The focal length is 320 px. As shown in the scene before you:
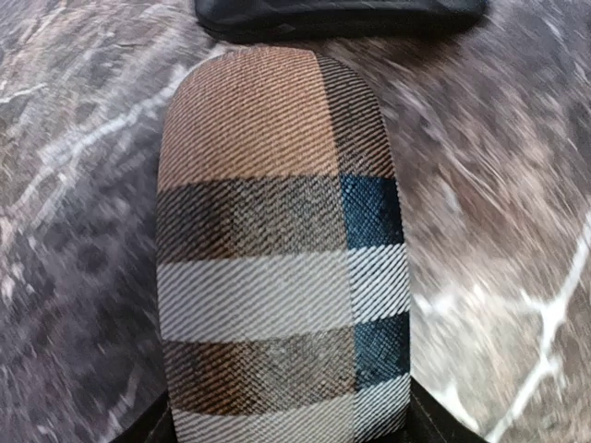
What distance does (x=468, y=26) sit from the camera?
0.406 ft

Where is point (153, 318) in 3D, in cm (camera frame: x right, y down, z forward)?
(-5.8, 4.1, 12.4)

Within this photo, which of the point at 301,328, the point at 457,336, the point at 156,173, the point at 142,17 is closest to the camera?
the point at 301,328

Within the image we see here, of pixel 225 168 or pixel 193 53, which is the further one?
pixel 193 53

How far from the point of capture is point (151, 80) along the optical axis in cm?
14.7

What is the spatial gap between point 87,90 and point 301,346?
0.596 feet

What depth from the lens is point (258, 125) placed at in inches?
2.70

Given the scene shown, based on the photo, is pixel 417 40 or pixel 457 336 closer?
pixel 457 336

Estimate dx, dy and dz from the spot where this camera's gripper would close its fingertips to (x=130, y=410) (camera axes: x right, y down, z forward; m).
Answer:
(-0.075, 0.032, 0.023)

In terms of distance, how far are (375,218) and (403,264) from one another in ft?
0.04

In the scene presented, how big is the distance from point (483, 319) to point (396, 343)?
0.08 m

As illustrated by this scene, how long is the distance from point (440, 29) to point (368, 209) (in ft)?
0.42

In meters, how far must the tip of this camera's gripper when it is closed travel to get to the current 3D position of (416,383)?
0.04

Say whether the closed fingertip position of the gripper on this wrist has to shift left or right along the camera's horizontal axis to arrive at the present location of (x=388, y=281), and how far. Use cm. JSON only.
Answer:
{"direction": "right", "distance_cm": 2.1}

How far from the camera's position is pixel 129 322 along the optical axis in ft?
0.41

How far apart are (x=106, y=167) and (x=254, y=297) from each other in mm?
121

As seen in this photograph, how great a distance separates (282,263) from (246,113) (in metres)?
0.04

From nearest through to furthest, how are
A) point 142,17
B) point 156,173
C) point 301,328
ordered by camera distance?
point 301,328, point 156,173, point 142,17

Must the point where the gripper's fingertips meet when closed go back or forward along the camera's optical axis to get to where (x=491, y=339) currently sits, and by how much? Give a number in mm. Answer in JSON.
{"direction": "forward", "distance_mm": 22}

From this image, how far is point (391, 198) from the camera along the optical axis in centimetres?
7.4

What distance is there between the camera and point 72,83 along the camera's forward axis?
0.15 meters

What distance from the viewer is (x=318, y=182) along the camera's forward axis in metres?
0.07

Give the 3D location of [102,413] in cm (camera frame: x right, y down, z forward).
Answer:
(-8.9, 9.2, 11.5)

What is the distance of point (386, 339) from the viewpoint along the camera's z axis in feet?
0.22

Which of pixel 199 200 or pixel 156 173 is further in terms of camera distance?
pixel 156 173

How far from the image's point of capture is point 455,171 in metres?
0.13

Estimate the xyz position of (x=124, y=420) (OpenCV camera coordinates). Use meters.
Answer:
(-0.077, 0.092, 0.115)
